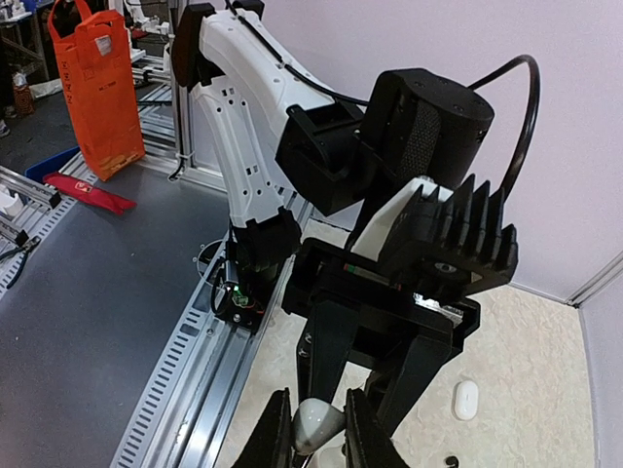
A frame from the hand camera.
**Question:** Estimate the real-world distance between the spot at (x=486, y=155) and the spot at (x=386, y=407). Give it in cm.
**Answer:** 51.0 cm.

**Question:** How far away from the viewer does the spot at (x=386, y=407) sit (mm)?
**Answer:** 127 mm.

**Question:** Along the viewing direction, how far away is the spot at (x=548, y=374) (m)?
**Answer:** 0.506 m.

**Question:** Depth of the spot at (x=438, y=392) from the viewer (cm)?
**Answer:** 46.5 cm.

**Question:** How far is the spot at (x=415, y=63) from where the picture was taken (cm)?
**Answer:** 43.9 cm.

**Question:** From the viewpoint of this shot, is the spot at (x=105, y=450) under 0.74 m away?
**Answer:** Yes.

